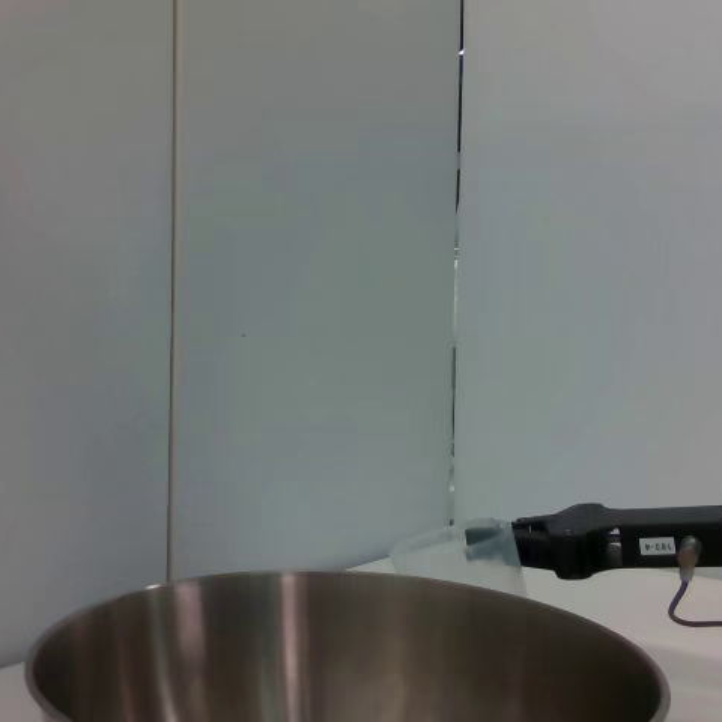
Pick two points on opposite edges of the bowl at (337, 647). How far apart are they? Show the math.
Physical size ~ 21.6 cm
Edges: (33, 646), (637, 646)
Size in pixels = 637 - 33 = 604 px
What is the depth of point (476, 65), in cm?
93.7
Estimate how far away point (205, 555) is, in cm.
68.9
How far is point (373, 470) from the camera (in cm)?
85.0
